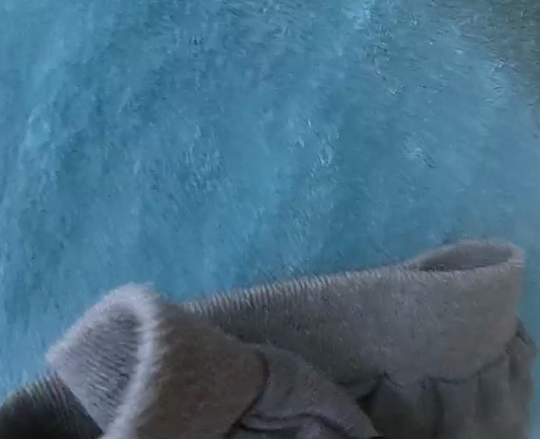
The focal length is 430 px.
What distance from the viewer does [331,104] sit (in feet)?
0.516

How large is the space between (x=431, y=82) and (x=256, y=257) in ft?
0.353

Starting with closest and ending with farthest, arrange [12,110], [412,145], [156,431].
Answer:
[156,431] < [12,110] < [412,145]

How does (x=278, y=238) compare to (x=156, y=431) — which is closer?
(x=156, y=431)

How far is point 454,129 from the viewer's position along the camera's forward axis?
0.183 metres

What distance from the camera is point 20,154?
122 millimetres

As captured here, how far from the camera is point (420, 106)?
17.3 centimetres

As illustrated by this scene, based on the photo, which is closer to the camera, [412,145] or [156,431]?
[156,431]

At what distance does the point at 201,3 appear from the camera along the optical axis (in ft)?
0.442

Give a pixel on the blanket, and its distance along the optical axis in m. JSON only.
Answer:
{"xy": [85, 124], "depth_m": 0.128}

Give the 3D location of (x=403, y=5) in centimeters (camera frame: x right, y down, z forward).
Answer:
(5.3, -9.5, 16.2)

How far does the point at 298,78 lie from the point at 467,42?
0.093m

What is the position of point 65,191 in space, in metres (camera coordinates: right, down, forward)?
(-0.066, -0.012, 0.128)

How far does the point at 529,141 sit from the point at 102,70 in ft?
0.689

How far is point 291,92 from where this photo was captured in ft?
0.498

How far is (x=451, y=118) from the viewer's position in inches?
7.15

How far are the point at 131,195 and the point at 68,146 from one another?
0.089 ft

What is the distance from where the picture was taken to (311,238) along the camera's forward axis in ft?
0.541
